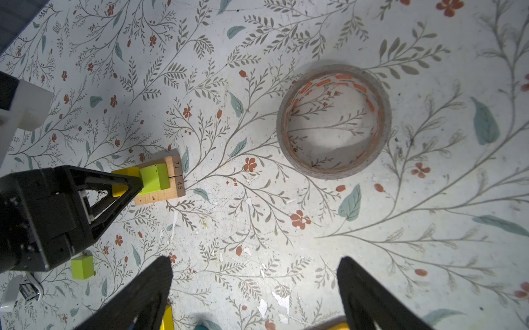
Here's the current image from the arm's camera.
How far is the tape roll from the fingertips along the camera's axes (x right, y down, z forward)? Express x, y, z in inches as the signed offset from the fingertips to it.
(3.2, -4.5, 3.2)
